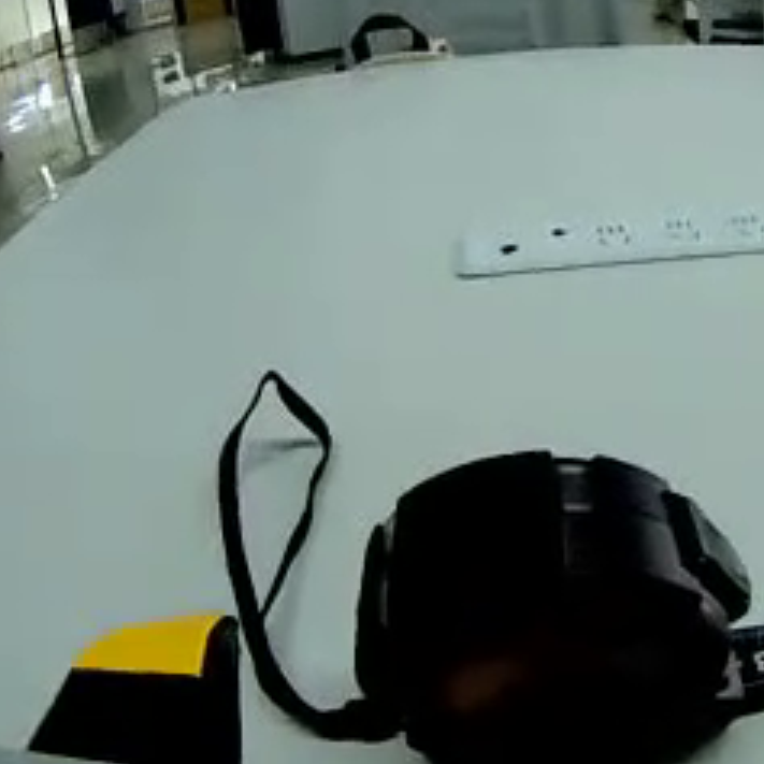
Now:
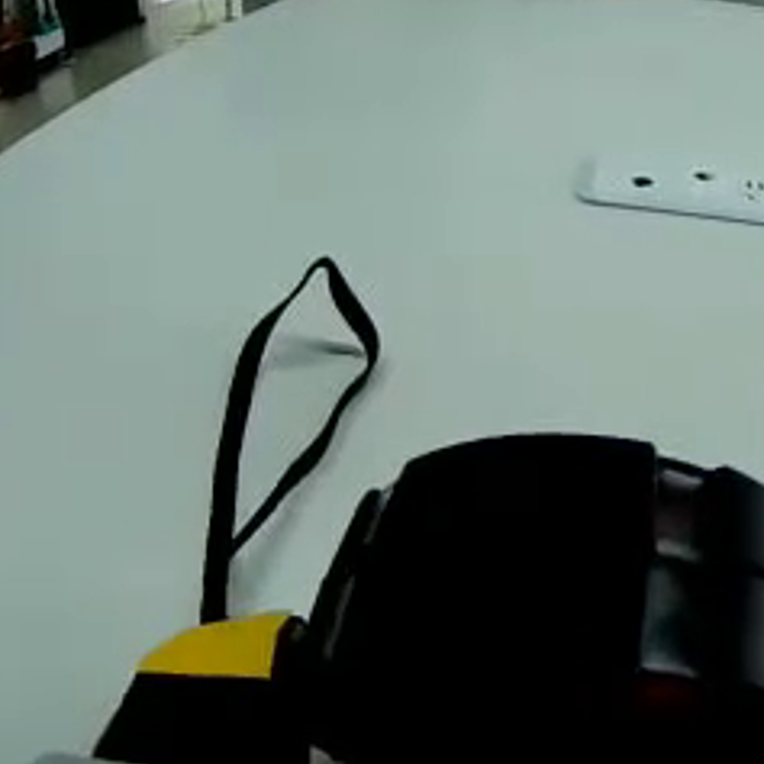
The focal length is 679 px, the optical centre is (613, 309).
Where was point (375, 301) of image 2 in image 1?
[315, 397]
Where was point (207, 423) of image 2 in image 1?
[207, 528]
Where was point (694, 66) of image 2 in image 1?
[535, 123]
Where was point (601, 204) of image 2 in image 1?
[475, 277]
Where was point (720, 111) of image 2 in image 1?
[565, 163]
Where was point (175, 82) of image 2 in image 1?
[70, 228]
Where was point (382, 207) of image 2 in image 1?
[295, 316]
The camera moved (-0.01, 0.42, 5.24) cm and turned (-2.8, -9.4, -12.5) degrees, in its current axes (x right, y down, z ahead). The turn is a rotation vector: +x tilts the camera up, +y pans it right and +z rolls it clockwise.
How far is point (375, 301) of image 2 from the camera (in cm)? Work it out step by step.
Same point in image 1: (315, 397)
Lens distortion: too large to triangulate
Depth by eye ≈ 24.2 cm
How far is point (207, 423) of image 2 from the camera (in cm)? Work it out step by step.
Same point in image 1: (207, 528)
Lens distortion: too large to triangulate
Depth by eye ≈ 18.4 cm
